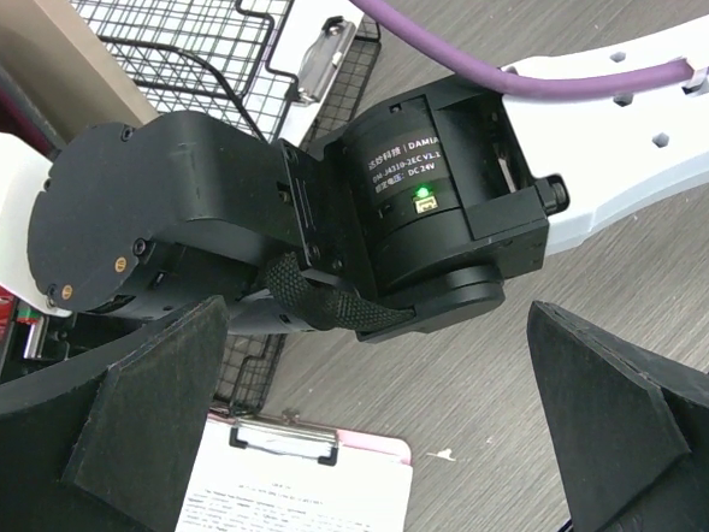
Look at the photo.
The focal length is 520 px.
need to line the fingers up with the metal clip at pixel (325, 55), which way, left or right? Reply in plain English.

To grasp the metal clip at pixel (325, 55), the jaws have to slide left.

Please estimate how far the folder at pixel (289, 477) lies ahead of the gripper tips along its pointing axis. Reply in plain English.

Only counting the approach direction, the folder at pixel (289, 477) is forward of the fingertip plane by 4.8 cm.

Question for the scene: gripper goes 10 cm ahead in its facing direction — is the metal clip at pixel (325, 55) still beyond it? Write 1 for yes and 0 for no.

1

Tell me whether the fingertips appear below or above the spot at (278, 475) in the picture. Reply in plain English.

In the picture, the fingertips are above the spot at (278, 475).

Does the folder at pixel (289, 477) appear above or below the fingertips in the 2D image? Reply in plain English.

The folder at pixel (289, 477) appears below the fingertips in the 2D image.

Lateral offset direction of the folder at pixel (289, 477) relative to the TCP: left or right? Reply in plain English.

To line up with the folder at pixel (289, 477), the gripper must shift left.

